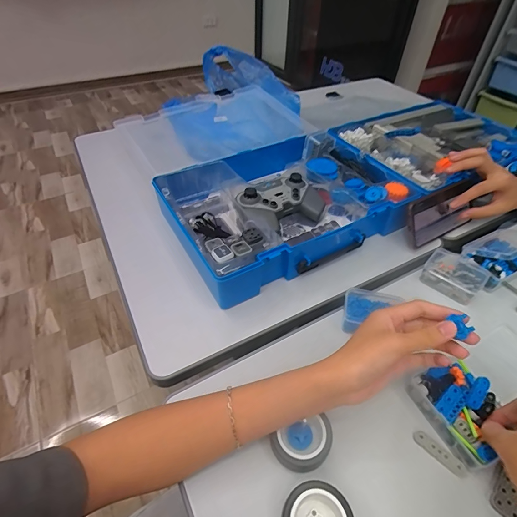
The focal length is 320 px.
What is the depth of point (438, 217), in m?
0.522
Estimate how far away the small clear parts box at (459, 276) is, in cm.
46.9
